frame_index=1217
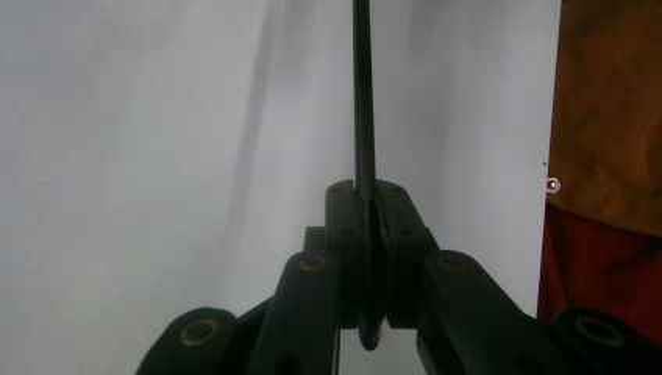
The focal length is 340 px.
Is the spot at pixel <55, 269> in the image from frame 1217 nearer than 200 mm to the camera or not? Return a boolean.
true
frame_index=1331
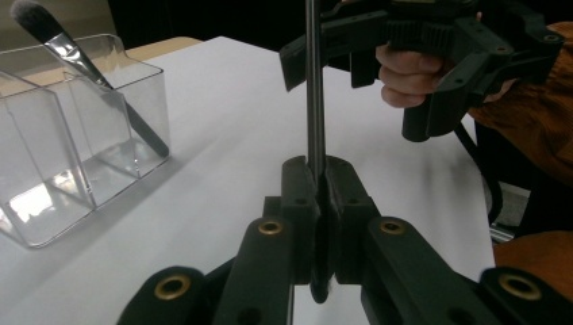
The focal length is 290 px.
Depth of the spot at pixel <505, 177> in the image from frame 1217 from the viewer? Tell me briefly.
About 175 mm.
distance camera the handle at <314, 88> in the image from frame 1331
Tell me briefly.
Roughly 102 mm.
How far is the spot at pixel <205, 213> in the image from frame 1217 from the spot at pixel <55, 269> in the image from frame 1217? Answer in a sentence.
It's about 60 mm.
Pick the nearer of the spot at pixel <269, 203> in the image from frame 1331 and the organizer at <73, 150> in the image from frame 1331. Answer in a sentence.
The nearer one is the spot at pixel <269, 203> in the image from frame 1331.
